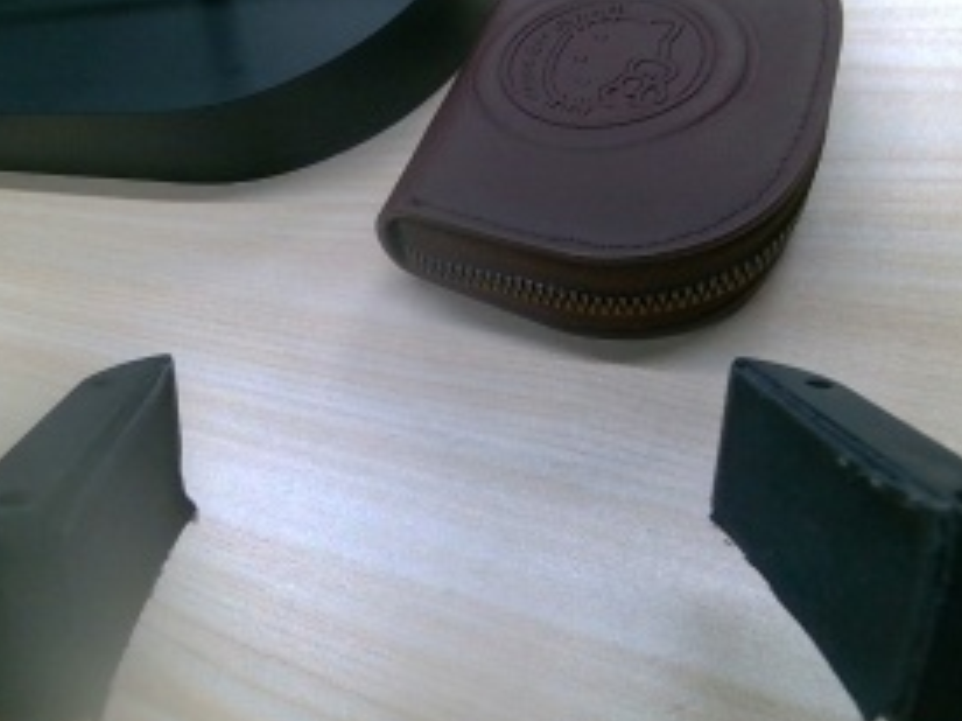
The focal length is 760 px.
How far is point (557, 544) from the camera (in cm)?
14.6
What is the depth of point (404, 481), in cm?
16.2
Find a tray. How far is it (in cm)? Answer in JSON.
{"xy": [176, 57], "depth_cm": 27.6}
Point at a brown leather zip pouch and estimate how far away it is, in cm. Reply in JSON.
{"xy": [596, 204], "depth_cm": 15.4}
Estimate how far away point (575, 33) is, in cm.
18.2
